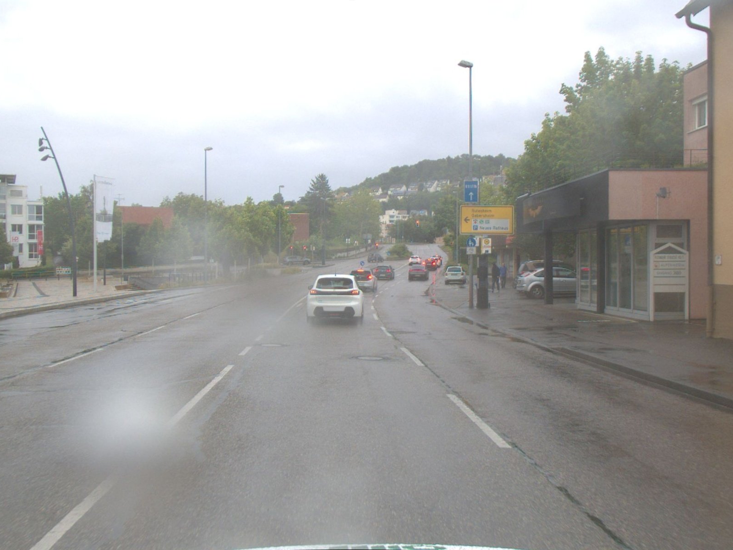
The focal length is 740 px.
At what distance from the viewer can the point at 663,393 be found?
390 inches

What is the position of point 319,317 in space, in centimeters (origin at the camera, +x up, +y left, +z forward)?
(-120, 140, 2186)

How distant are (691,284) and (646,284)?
1270 millimetres

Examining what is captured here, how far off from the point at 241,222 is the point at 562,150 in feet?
110

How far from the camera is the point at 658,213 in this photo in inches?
872

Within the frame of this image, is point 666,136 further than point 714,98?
Yes

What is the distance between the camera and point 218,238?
5914cm

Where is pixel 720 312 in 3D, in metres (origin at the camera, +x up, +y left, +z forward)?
(-0.77, -7.57, 16.00)

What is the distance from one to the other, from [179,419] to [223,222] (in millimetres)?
53211

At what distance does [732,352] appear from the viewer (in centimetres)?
1346

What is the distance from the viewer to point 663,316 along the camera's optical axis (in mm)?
22403

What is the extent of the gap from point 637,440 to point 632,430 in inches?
10.3

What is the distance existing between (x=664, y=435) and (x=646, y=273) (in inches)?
655

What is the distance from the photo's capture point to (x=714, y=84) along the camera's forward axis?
16076 millimetres

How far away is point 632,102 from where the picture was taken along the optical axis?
113 ft

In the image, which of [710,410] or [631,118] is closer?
[710,410]

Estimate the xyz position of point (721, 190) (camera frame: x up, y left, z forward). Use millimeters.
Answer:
(1705, -7562, 15948)

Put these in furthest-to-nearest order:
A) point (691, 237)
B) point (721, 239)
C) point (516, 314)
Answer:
point (516, 314), point (691, 237), point (721, 239)

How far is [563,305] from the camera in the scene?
30545mm

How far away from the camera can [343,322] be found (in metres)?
22.9

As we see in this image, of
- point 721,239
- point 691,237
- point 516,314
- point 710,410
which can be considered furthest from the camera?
point 516,314

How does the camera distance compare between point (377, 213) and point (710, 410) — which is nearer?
point (710, 410)

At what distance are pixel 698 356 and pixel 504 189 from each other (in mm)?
36547
